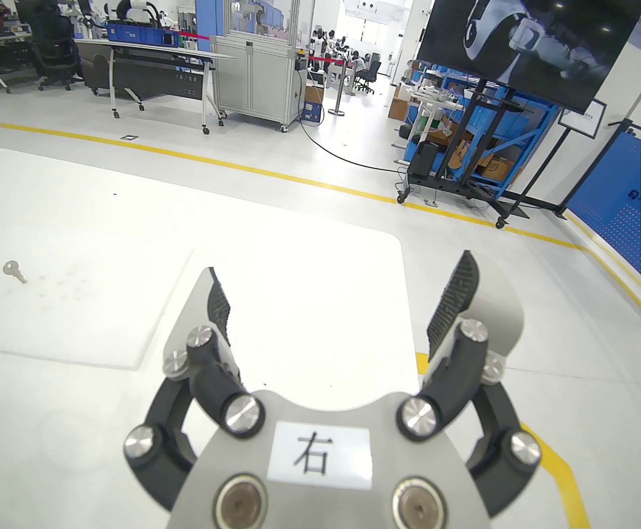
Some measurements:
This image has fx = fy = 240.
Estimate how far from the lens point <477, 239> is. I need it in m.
1.89 metres

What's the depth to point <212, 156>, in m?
2.13 metres

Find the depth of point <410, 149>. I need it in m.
2.88 metres

